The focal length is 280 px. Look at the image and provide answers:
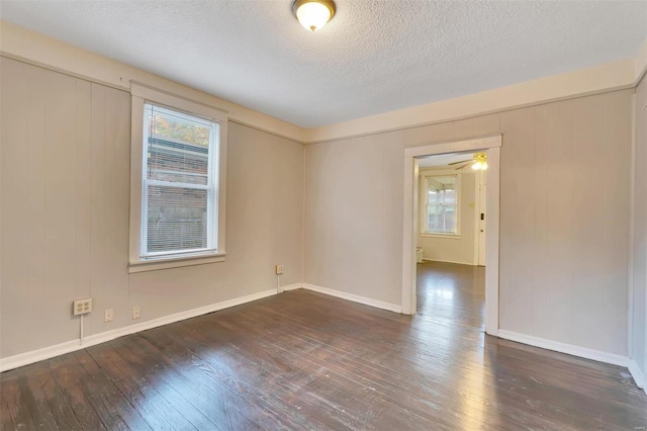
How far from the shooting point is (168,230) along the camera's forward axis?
3172 mm

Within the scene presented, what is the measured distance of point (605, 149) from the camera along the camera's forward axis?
253cm

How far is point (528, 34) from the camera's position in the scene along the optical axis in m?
2.12

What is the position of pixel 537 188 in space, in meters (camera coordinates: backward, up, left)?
(-2.83, 0.27, -2.14)

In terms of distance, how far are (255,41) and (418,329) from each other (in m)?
3.25

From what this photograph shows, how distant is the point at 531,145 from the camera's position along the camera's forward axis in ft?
9.37

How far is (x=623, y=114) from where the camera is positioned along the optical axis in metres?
2.46

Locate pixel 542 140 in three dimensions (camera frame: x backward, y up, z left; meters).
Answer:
(-2.80, 0.75, -2.17)

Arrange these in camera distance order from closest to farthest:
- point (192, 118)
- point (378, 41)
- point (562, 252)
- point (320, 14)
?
1. point (320, 14)
2. point (378, 41)
3. point (562, 252)
4. point (192, 118)

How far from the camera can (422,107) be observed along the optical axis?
355 centimetres

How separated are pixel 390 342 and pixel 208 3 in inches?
125

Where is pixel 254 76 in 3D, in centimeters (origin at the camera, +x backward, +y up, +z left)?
(-290, 143, 71)

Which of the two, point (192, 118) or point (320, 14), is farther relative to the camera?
point (192, 118)

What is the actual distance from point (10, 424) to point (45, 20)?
8.94 feet

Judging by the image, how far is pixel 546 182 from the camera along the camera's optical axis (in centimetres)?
278

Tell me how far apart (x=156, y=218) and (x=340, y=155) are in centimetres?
264

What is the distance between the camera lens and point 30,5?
1957 millimetres

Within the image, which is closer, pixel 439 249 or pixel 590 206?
pixel 590 206

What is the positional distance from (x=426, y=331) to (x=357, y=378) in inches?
50.0

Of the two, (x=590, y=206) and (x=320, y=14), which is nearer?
(x=320, y=14)

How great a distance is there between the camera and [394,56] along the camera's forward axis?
2.47 meters

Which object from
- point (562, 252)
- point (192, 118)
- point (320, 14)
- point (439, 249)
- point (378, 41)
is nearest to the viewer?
point (320, 14)

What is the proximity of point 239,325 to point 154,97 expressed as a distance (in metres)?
2.60
